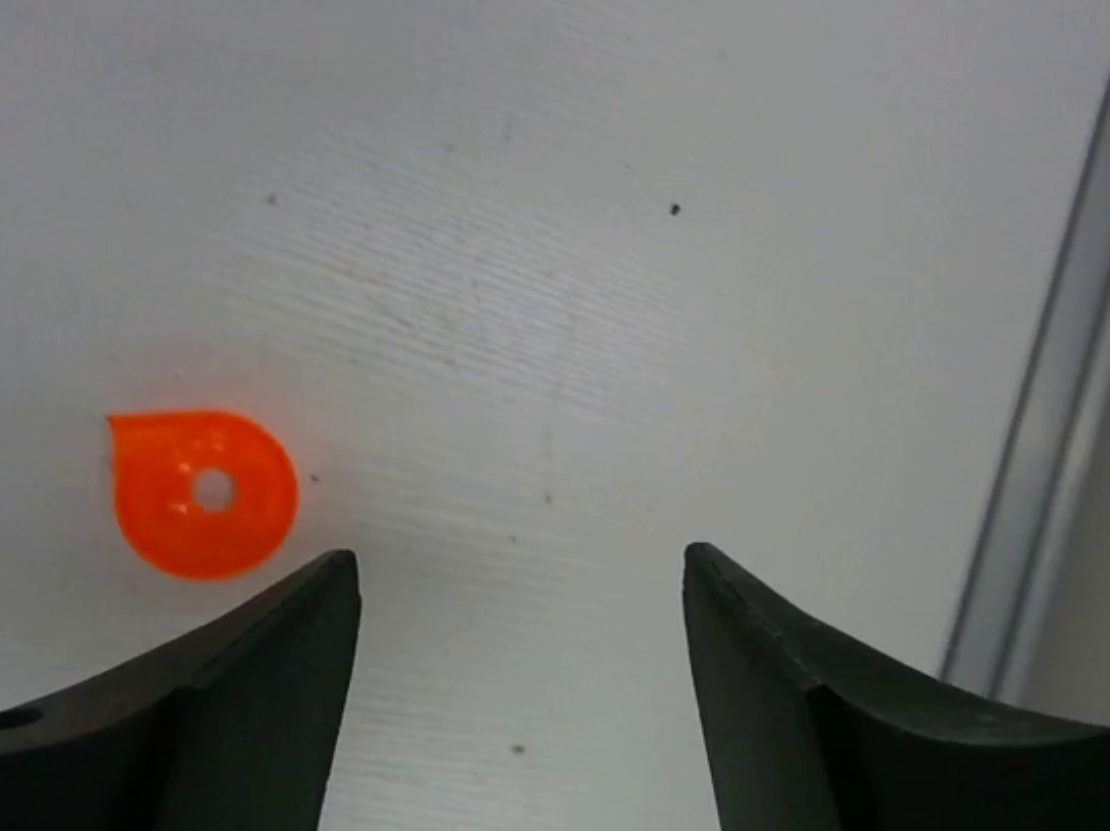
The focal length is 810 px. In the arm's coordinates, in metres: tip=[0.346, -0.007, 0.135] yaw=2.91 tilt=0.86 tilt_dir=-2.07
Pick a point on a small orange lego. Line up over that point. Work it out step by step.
Small orange lego: at (204, 476)
Going straight down, the gripper lands at: (433, 504)
Offset right in the picture ≈ -0.067 m
Offset up in the picture ≈ 0.012 m
Picture right, in the arm's axes = (cos(yaw), sin(yaw)) = (cos(2.91), sin(2.91)) = (-0.973, 0.230)
Picture up, in the arm's axes = (-sin(yaw), cos(yaw)) = (-0.230, -0.973)
Move = offset right × picture right + offset up × picture up = -0.067 × (-0.973, 0.230) + 0.012 × (-0.230, -0.973) = (0.062, -0.027) m
Goal = tip + move = (0.346, -0.007) + (0.062, -0.027) = (0.408, -0.034) m
Length of the move = √(0.062² + (-0.027)²) = 0.068 m
Lined up before the move (within 0.02 m)? 0.068 ≥ 0.02, so no
